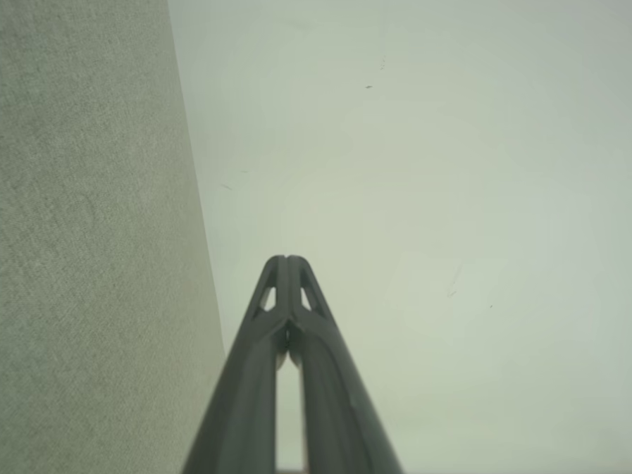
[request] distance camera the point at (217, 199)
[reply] Approx. 62.4 centimetres.
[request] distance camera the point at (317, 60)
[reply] Approx. 52.7 centimetres.
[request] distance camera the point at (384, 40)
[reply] Approx. 51.7 centimetres.
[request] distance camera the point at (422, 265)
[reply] Approx. 64.2 centimetres.
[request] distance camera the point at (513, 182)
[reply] Approx. 57.9 centimetres.
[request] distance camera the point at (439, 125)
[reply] Approx. 55.2 centimetres.
